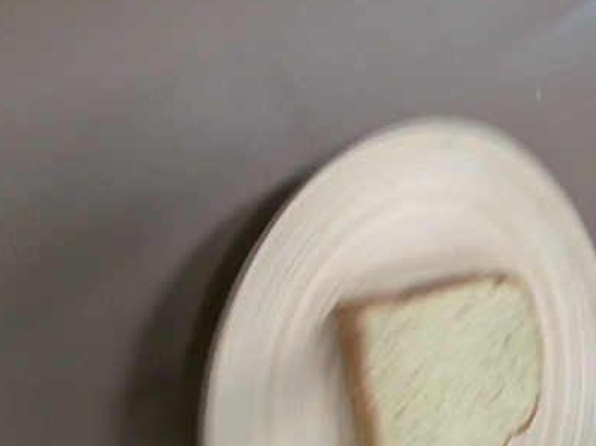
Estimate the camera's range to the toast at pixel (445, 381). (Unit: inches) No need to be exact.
13
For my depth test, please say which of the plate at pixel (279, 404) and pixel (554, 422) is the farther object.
pixel (554, 422)
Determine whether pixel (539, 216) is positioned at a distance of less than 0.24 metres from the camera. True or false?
False.
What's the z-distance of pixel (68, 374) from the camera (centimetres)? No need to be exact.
24
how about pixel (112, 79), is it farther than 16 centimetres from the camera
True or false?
True.
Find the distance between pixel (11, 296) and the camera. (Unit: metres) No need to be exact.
0.24
